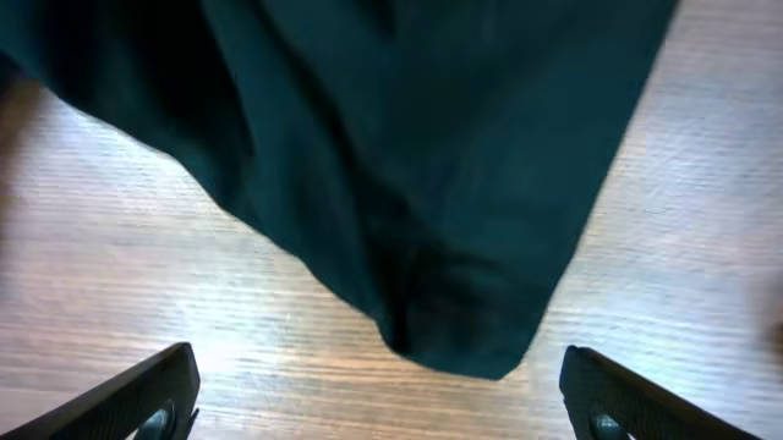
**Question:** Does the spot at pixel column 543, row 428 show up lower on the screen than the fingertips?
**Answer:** Yes.

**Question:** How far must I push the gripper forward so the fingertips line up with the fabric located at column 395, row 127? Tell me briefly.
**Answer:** 54 mm from the fingertips.

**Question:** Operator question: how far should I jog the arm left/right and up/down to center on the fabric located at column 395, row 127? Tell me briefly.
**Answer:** Approximately 2 mm right and 45 mm up.

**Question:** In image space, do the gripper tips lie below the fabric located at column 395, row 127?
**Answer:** Yes.

